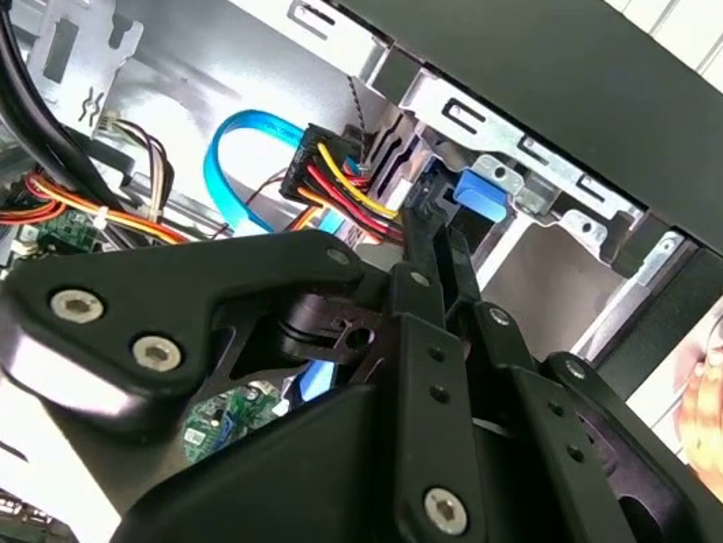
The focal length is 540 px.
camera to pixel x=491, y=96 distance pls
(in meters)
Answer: 0.140 m
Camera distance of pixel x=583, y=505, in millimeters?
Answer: 71 mm
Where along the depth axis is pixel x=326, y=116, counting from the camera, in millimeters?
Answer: 308 mm
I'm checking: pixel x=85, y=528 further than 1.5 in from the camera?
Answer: yes
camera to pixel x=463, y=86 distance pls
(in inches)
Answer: 5.6 in
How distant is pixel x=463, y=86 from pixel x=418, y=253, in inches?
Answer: 1.8 in
